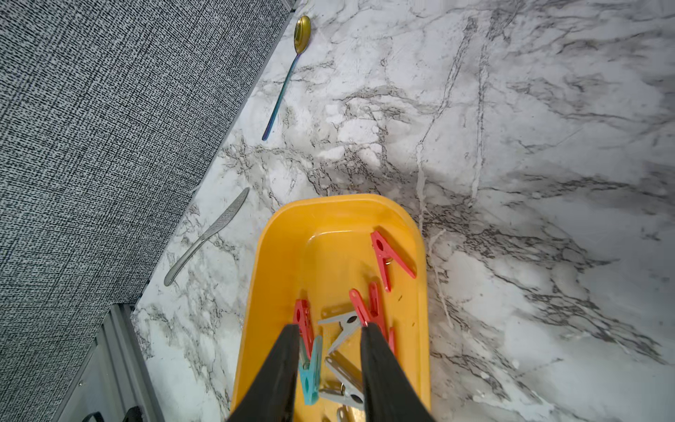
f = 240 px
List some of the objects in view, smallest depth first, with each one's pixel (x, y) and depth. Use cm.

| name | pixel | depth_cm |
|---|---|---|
| red clothespin | [375, 315] | 22.8 |
| red clothespin | [384, 253] | 23.1 |
| teal clothespin | [309, 370] | 23.3 |
| red clothespin | [301, 317] | 25.5 |
| yellow plastic bin | [316, 251] | 27.9 |
| silver butter knife | [224, 218] | 38.8 |
| gold spoon | [302, 29] | 39.5 |

